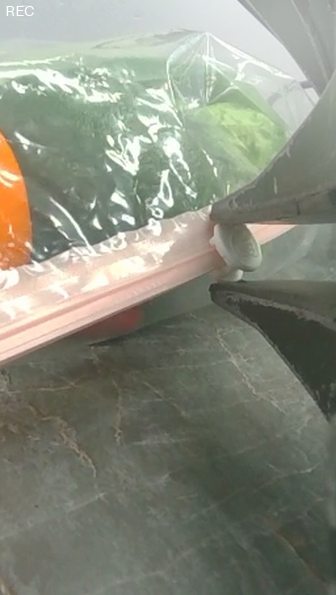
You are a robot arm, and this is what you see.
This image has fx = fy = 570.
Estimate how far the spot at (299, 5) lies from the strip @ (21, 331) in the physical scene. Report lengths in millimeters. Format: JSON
{"value_mm": 221}
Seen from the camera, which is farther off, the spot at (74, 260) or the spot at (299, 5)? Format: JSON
{"value": "spot at (299, 5)"}
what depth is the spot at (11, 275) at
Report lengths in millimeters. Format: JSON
{"value_mm": 117}
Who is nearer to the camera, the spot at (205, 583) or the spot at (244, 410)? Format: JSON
{"value": "spot at (205, 583)"}
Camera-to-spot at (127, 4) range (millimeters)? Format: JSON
{"value_mm": 615}
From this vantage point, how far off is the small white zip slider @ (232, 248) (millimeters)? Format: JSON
{"value_mm": 135}
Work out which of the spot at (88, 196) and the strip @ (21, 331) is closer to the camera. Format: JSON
{"value": "strip @ (21, 331)"}
